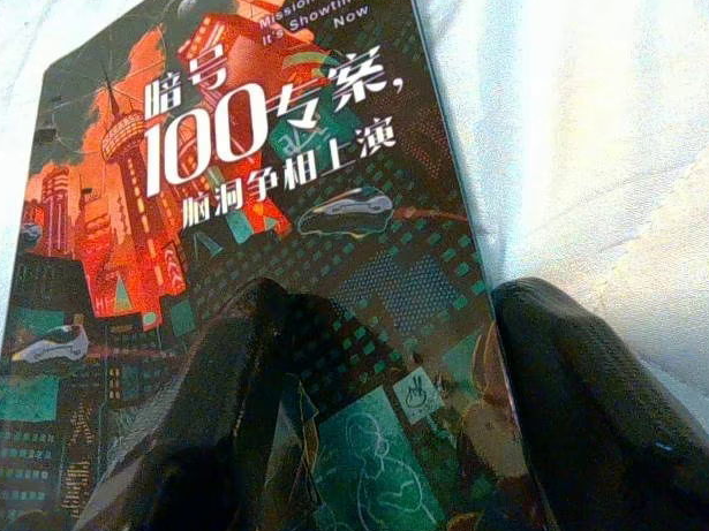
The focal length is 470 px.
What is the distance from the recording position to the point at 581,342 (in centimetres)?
7.1

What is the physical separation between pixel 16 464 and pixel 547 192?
14.9 cm

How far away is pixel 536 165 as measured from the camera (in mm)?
101

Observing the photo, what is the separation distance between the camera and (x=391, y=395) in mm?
94

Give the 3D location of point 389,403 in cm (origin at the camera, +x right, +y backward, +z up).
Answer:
(0.7, -9.4, -2.8)

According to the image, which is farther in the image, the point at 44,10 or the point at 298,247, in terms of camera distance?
the point at 44,10

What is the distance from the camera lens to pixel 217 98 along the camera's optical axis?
0.13m

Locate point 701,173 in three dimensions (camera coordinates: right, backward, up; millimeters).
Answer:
(68, -90, 18)

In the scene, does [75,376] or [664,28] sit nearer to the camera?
[664,28]

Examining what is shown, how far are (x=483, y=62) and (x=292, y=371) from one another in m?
0.09

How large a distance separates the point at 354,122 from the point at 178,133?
2.28 inches

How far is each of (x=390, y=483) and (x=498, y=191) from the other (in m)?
0.06

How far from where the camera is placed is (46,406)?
12.9 cm

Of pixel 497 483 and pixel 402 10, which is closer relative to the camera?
pixel 497 483

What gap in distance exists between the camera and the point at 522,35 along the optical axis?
0.11m

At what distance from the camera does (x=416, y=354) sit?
0.310 feet

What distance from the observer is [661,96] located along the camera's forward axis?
3.78 inches

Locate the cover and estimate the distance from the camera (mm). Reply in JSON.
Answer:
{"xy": [253, 194], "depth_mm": 120}
